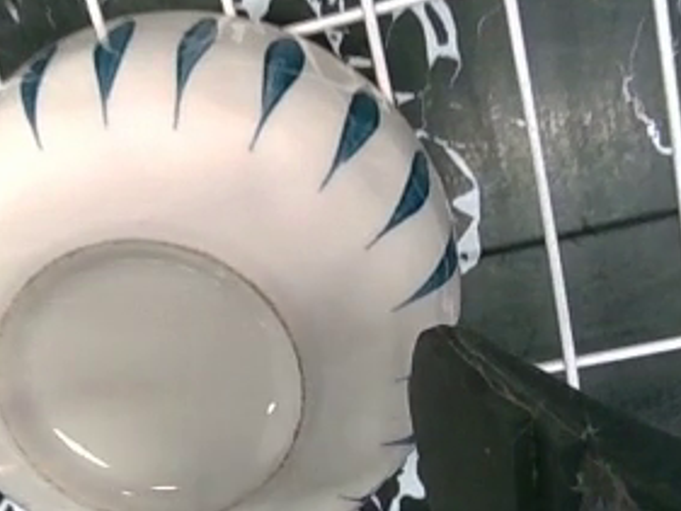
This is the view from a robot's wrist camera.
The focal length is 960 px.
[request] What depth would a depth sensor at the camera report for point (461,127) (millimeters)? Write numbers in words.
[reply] Two hundred forty-one millimetres.
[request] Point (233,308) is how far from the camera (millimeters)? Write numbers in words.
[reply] One hundred forty-nine millimetres.
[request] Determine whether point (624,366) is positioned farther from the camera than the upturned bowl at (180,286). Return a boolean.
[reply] True
